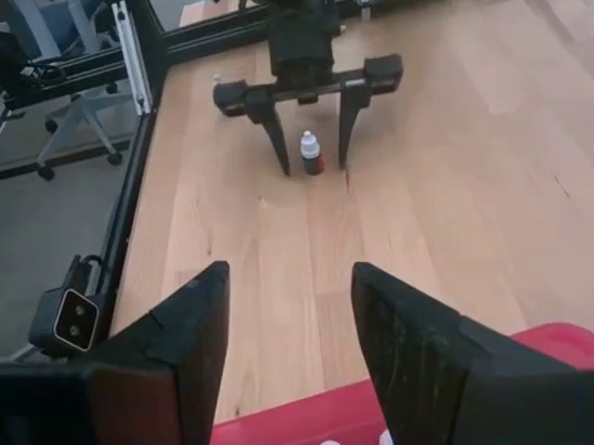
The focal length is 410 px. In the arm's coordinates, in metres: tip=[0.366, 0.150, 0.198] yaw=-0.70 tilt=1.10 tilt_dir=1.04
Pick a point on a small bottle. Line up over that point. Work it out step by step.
Small bottle: pixel (310, 146)
Where the gripper would land: (361, 433)
Error right in the image ≈ -0.008 m
Error up in the image ≈ 0.246 m
Image right, in the arm's axes = (cos(yaw), sin(yaw)) = (cos(-0.70), sin(-0.70)) = (0.765, -0.644)
Image up, in the arm's axes = (-sin(yaw), cos(yaw)) = (0.644, 0.765)
Move = error right × image right + error up × image up = -0.008 × (0.765, -0.644) + 0.246 × (0.644, 0.765) = (0.152, 0.193) m
Target = tip + move = (0.366, 0.150) + (0.152, 0.193) = (0.518, 0.343) m
Distance to move = √(0.152² + 0.193²) = 0.246 m
Lined up before the move (within 0.02 m)? 0.246 ≥ 0.02, so no
